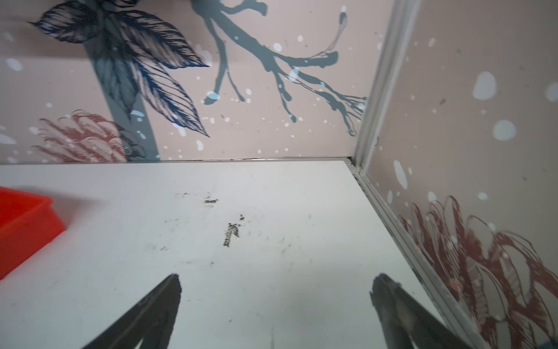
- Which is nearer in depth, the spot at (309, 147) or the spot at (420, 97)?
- the spot at (420, 97)
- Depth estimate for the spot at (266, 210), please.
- approximately 38.5 cm
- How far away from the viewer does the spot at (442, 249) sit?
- approximately 33.0 cm
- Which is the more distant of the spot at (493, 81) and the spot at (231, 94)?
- the spot at (231, 94)
